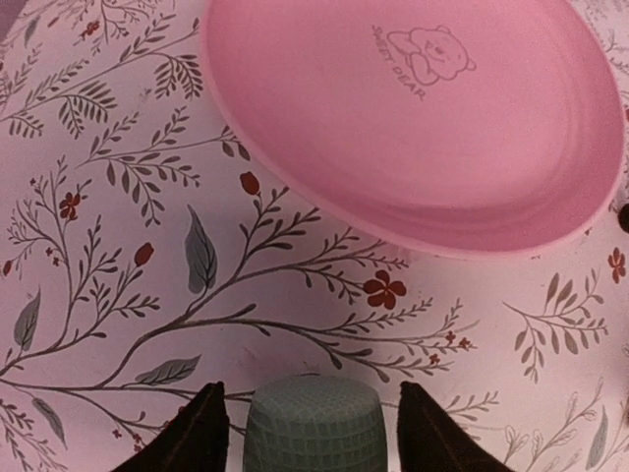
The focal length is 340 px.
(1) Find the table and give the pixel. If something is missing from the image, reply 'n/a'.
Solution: x=119, y=246
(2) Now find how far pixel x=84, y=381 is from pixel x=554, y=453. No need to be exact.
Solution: 8 in.
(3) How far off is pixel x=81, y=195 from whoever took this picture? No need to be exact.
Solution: 5 in.
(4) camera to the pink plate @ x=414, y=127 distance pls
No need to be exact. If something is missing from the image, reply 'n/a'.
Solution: 5 in.
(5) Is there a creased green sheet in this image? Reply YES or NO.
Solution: NO.
